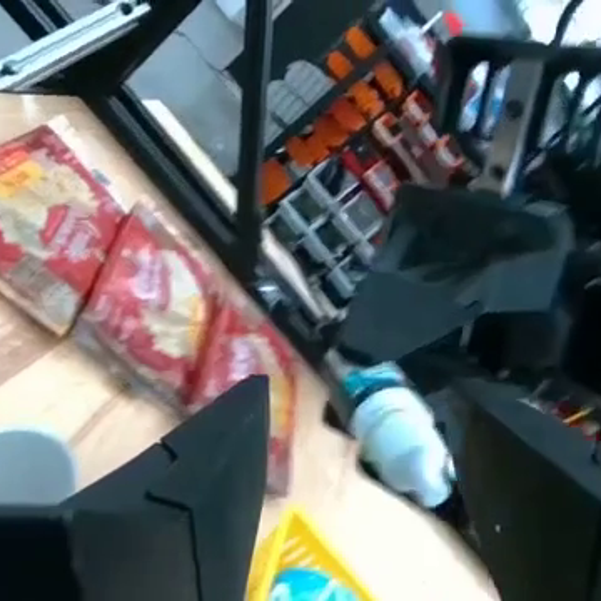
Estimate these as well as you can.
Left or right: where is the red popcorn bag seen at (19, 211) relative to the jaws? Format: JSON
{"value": "left"}
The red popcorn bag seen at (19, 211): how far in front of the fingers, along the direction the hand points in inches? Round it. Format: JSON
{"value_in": 9}
